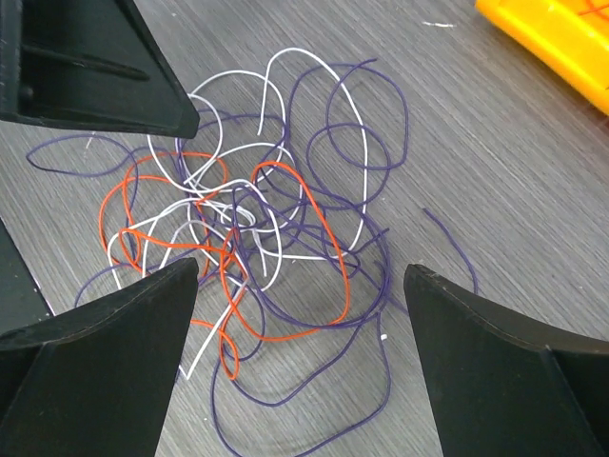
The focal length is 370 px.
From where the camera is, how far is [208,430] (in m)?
0.253

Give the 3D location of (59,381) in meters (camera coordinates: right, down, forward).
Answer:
(-0.045, 0.028, 0.067)

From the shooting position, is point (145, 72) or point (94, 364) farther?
point (145, 72)

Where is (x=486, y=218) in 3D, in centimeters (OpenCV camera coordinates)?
(12.5, -0.7, 25.6)

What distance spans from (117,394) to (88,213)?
248 millimetres

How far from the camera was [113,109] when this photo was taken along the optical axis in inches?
5.86

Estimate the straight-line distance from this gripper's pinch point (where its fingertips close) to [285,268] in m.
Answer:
0.119

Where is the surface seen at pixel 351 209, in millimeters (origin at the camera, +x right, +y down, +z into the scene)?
(33, -13, 269)

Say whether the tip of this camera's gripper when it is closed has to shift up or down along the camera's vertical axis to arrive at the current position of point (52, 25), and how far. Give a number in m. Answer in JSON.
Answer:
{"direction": "up", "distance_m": 0.086}

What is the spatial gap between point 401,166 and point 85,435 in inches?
9.52

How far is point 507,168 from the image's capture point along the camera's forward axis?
0.855 ft

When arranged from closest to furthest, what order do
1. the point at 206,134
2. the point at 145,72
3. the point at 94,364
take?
the point at 94,364
the point at 145,72
the point at 206,134

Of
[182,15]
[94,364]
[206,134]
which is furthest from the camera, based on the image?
[182,15]

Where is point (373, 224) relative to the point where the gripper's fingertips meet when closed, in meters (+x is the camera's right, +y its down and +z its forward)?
(0.051, -0.021, 0.115)

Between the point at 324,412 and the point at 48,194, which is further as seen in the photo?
the point at 48,194

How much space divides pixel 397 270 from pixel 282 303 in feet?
0.274

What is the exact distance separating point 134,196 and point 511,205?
0.279 meters

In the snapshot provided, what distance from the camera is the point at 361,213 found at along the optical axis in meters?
0.256

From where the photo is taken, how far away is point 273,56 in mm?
299

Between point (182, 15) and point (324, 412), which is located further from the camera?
point (182, 15)

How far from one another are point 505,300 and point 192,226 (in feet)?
0.742

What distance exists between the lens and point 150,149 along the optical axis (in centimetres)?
29.6

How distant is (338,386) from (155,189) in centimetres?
19.9

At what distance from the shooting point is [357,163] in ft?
0.897

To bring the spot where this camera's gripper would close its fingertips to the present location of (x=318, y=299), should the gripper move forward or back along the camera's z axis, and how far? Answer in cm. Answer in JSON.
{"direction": "forward", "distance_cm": 11.1}

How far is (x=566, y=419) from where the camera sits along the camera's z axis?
61 mm

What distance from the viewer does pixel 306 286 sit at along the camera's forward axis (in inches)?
10.36
